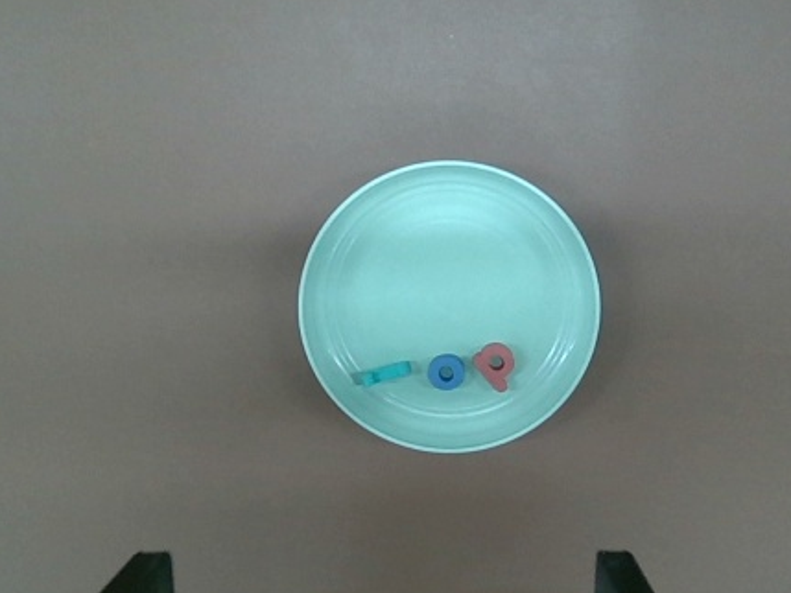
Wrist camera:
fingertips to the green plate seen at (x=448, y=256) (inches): 13
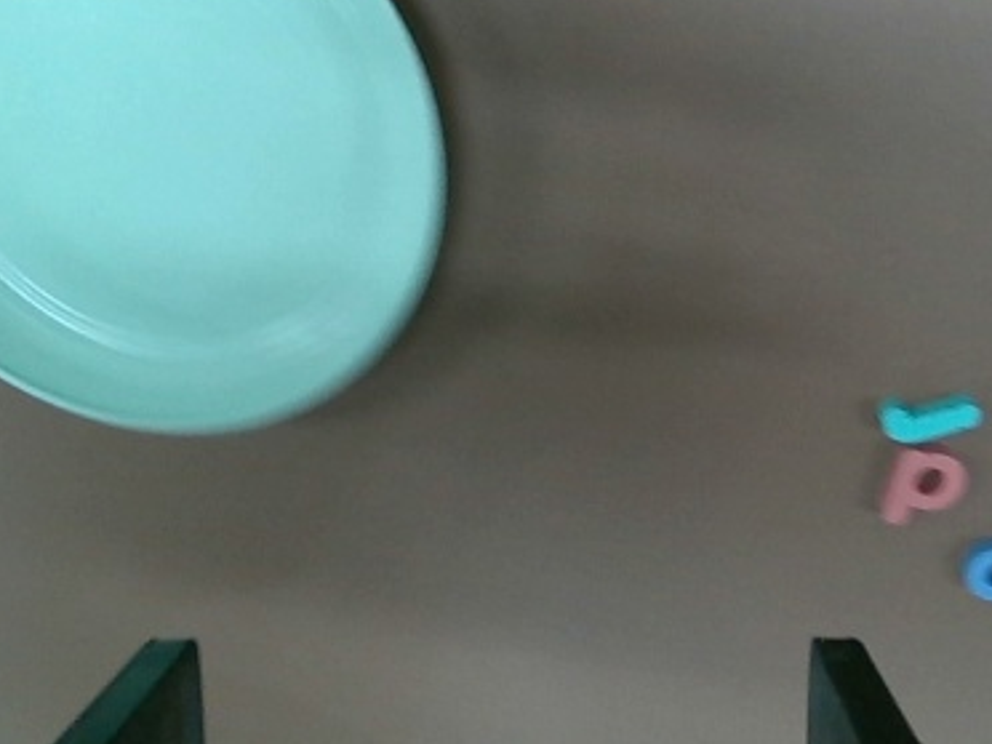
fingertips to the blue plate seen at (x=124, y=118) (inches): 10
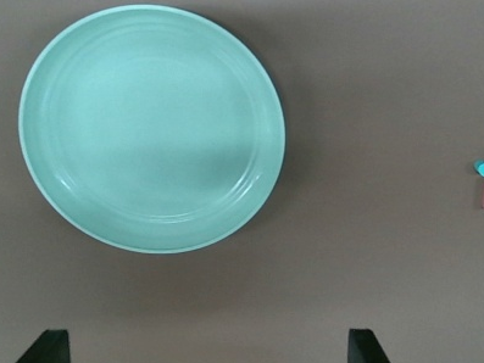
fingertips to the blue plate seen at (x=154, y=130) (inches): 9
